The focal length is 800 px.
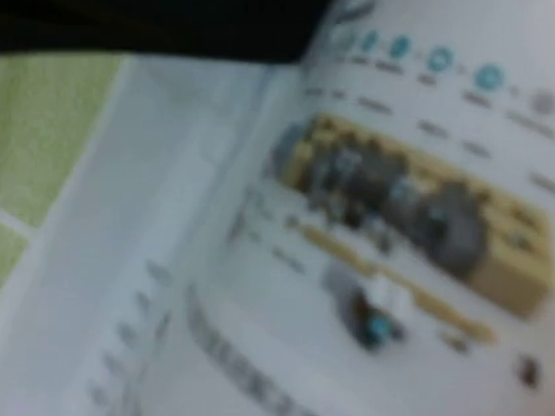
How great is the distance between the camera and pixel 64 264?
0.491ft

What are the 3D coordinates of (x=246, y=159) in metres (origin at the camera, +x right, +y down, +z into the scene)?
(-0.005, -0.008, 0.139)

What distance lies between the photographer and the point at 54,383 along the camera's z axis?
14.8 centimetres

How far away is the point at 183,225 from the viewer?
143 mm

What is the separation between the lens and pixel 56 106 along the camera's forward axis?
0.15m

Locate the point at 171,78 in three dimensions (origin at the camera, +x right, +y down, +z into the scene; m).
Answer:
(-0.019, -0.024, 0.147)

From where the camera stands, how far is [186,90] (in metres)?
0.15

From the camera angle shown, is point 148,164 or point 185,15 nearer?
point 185,15

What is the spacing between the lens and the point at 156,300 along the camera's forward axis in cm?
14.3

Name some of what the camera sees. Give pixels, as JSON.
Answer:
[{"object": "curled page", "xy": [399, 304]}]

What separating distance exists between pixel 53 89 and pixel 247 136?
41 millimetres

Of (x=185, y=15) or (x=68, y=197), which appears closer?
(x=185, y=15)

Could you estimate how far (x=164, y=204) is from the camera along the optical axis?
0.14 meters

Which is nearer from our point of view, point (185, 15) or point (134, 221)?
point (185, 15)

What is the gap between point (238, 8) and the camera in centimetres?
9.6

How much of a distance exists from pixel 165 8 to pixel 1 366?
0.293 feet
